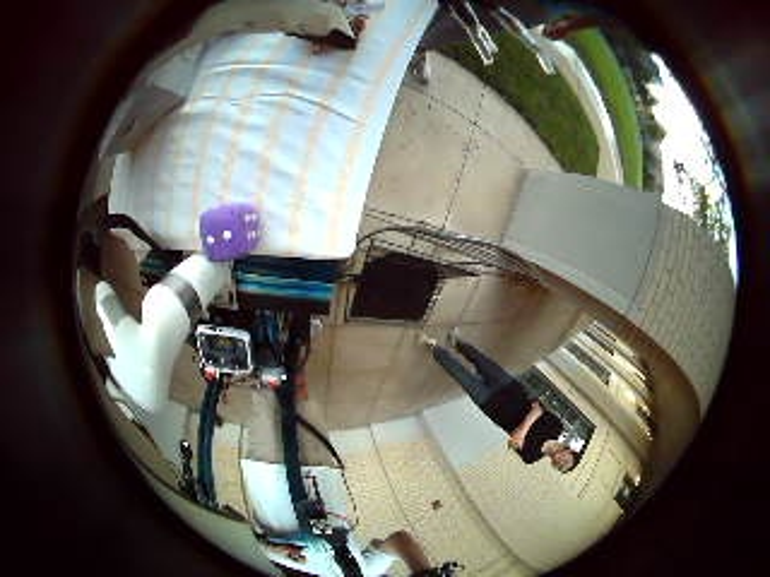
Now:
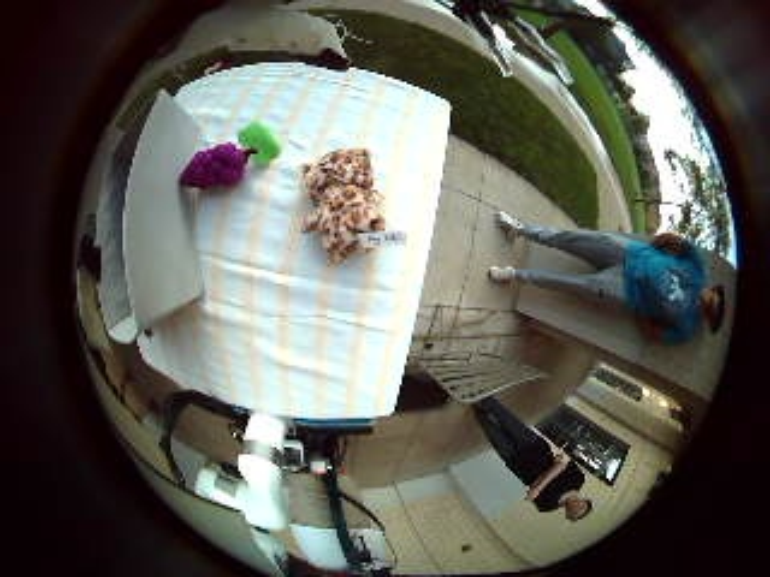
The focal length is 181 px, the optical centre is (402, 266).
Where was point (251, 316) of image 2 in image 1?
[219, 102]
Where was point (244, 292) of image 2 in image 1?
[222, 84]
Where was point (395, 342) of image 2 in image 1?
[361, 136]
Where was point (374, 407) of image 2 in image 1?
[327, 237]
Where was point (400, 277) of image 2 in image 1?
[376, 73]
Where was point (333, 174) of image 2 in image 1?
out of view
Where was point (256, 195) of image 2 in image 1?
out of view
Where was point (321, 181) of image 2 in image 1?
out of view
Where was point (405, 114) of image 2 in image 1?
out of view
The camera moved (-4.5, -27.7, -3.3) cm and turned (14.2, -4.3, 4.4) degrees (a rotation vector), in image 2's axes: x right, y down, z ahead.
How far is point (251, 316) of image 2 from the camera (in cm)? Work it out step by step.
Same point in image 1: (219, 102)
Lens distortion: too large to triangulate
Depth by eye ≈ 23.6 cm
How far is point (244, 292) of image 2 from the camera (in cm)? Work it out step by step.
Same point in image 1: (222, 84)
Lens distortion: too large to triangulate
Depth by eye ≈ 22.9 cm
